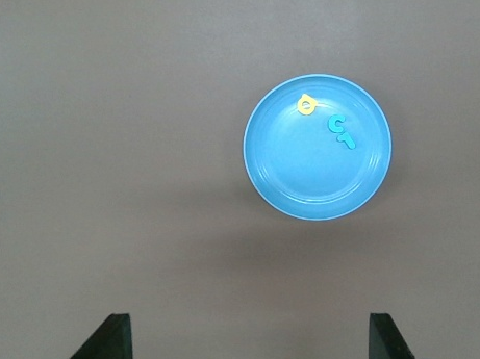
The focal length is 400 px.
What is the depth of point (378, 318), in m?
0.143
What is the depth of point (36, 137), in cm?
57.6
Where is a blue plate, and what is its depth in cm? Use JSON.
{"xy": [317, 138], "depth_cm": 55.6}
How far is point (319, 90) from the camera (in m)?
0.540
